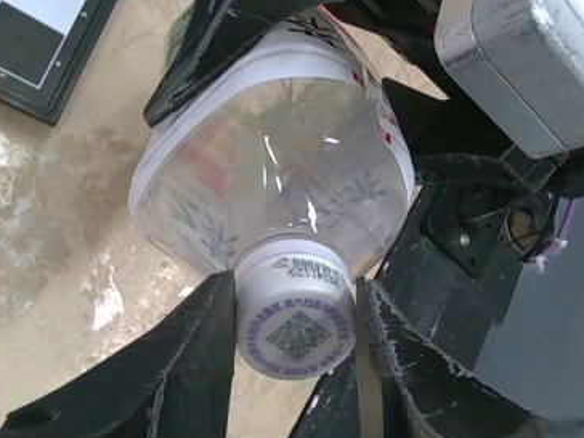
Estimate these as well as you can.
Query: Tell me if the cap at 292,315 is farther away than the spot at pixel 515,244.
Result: No
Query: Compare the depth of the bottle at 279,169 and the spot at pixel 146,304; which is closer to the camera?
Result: The bottle at 279,169
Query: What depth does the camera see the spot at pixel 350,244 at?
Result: Around 18.5cm
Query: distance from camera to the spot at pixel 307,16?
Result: Around 20.1cm
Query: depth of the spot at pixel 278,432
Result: Around 39.6cm
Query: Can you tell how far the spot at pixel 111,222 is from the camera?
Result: Around 36.3cm
